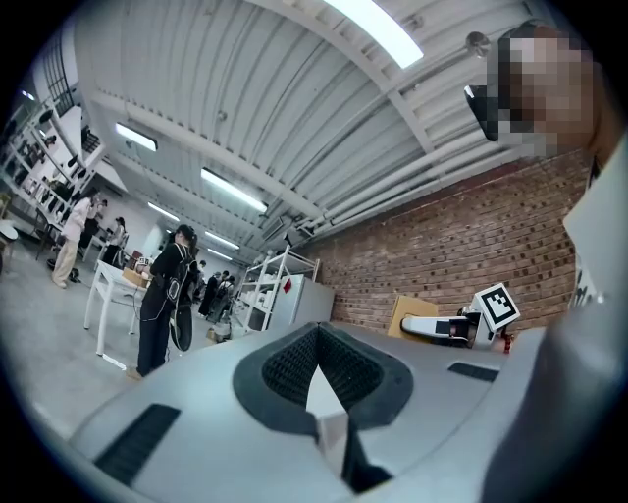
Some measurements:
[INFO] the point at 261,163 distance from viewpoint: 2.05 meters.
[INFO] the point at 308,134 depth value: 1.53 meters.
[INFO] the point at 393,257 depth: 1.53 meters.
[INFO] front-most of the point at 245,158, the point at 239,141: The point at 239,141.
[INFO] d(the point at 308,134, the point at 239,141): 1.04 meters.
